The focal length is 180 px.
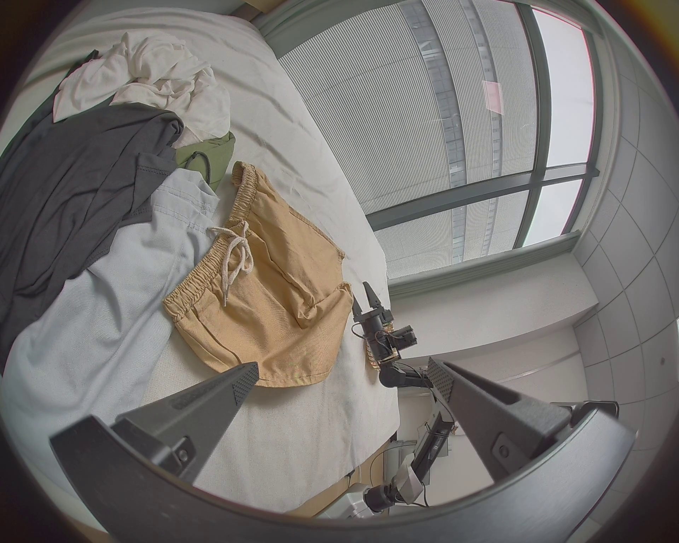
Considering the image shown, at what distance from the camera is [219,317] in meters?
0.211

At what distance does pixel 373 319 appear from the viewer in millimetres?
472

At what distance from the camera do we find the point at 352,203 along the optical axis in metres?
1.100

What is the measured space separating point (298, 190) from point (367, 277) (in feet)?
1.959

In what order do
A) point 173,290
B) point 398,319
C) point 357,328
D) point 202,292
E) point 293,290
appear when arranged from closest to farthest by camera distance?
1. point 173,290
2. point 202,292
3. point 293,290
4. point 357,328
5. point 398,319

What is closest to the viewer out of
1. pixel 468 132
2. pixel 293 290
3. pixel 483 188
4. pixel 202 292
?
pixel 202 292

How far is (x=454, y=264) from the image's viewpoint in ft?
6.158

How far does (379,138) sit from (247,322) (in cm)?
133.0

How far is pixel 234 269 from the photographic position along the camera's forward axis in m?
0.232

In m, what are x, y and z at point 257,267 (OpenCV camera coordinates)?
(-0.140, -0.009, 0.296)

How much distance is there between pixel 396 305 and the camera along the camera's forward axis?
7.508 ft

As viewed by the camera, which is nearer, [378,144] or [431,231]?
[378,144]

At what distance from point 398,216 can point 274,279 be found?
1.370 meters

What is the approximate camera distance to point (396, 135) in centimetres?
102.4

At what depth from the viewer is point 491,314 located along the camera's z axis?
5.531ft

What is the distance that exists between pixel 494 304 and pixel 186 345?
252.3cm

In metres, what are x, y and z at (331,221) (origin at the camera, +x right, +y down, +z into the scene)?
(-0.030, -0.193, 0.679)

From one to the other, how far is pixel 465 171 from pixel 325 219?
4.380 ft

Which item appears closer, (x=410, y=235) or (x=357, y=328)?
(x=357, y=328)

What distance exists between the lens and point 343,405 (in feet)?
1.467

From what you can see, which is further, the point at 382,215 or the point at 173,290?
the point at 382,215

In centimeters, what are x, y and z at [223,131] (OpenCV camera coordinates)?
(-20.2, -24.4, 23.3)

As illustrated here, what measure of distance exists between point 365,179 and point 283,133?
952 mm
